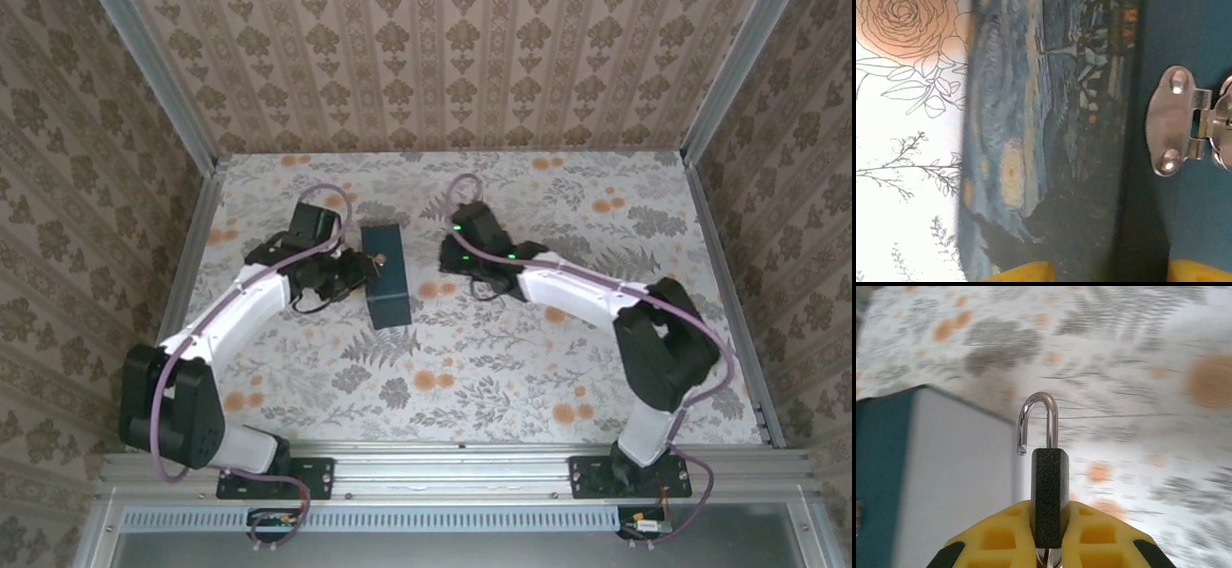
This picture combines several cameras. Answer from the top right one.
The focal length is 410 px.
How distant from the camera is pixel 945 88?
192mm

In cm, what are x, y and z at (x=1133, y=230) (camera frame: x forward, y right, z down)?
(8.3, 1.8, 1.8)

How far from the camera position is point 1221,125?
0.09 meters

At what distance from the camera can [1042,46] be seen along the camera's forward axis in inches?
4.67

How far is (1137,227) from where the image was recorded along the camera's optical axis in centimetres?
8.4

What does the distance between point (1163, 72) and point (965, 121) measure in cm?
12.5

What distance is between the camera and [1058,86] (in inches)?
4.28

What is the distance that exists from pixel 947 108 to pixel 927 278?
0.08 metres

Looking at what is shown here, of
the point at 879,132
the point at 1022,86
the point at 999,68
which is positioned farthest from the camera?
the point at 879,132

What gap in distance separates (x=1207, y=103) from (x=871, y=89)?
0.14 metres

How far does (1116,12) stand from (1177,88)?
0.82 inches

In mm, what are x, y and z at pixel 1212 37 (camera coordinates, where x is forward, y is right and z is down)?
(89, 38, -24)

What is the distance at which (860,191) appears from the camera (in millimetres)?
187

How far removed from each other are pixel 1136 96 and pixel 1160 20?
0.054 feet

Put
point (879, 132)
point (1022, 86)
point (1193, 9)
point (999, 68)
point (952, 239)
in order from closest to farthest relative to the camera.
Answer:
point (1193, 9), point (1022, 86), point (999, 68), point (879, 132), point (952, 239)

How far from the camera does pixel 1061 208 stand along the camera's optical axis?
10.4cm

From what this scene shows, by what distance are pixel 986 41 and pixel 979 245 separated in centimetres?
8.1

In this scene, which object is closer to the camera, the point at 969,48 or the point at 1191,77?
the point at 1191,77

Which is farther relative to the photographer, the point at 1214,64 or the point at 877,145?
the point at 877,145

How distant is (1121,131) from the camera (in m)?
0.08

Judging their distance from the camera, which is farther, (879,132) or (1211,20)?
(879,132)

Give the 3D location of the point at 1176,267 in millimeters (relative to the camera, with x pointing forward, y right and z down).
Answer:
(82, 27, 26)

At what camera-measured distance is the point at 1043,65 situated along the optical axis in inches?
4.63
